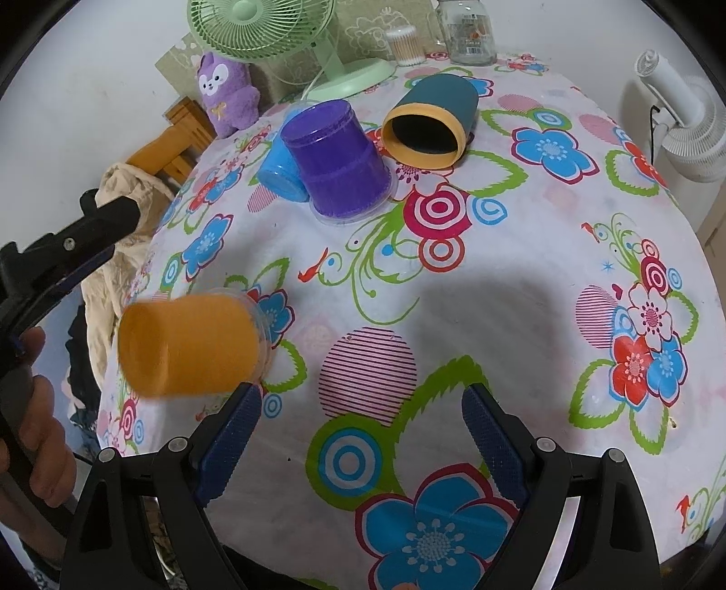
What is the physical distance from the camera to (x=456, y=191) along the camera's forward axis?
18.3 centimetres

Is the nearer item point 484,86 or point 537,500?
point 537,500

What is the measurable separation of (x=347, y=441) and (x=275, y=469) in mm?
53

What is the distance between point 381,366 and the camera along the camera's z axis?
15.2 centimetres

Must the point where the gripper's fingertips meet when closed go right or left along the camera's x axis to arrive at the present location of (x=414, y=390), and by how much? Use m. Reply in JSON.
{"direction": "right", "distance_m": 0.027}

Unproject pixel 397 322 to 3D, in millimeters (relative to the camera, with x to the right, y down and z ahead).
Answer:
(21, 7, 159)

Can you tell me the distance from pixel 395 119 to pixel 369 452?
241 millimetres

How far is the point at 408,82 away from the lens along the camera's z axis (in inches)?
11.79

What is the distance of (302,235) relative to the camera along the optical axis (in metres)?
0.222

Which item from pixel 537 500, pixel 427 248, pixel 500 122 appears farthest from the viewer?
pixel 500 122

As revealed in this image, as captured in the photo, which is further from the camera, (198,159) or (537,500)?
(198,159)

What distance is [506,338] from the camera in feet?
0.433

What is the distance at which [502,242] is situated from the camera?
154 millimetres

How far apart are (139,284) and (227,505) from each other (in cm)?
36.3

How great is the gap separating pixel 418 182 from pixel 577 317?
15.1 centimetres

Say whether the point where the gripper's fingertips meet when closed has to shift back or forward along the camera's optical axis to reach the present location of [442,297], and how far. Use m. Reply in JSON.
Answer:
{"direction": "forward", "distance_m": 0.026}

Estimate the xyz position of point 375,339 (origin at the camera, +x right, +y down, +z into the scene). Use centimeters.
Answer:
(0.9, 1.6, 16.0)

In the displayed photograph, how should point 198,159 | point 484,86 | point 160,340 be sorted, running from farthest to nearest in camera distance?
1. point 198,159
2. point 484,86
3. point 160,340

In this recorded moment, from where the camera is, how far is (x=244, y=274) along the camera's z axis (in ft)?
0.755

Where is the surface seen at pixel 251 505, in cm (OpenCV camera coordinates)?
(-7.1, 12.7, 14.0)

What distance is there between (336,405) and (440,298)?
8.5 centimetres

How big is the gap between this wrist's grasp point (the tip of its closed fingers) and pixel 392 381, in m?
0.023

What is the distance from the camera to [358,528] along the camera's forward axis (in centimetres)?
11.6

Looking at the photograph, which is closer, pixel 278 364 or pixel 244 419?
pixel 244 419

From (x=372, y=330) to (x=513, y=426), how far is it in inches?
3.97

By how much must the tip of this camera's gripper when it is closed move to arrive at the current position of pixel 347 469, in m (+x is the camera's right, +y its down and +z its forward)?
(-0.008, 0.049, 0.004)

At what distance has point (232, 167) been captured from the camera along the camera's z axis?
1.194ft
